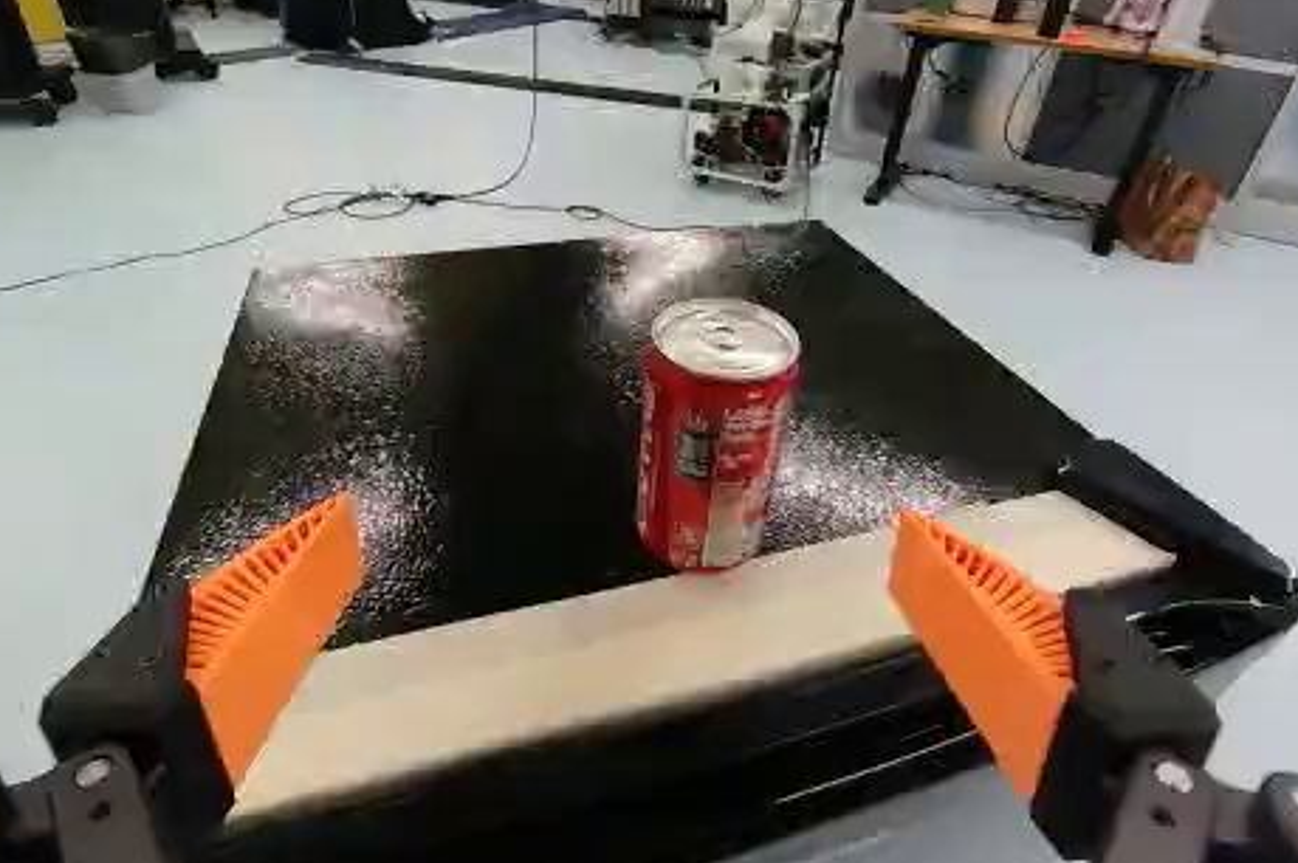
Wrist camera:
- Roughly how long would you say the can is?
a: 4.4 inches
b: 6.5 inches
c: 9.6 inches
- a
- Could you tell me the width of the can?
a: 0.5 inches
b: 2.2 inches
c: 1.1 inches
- b
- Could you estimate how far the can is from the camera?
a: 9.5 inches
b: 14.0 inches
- a
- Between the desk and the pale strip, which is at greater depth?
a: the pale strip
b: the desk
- b
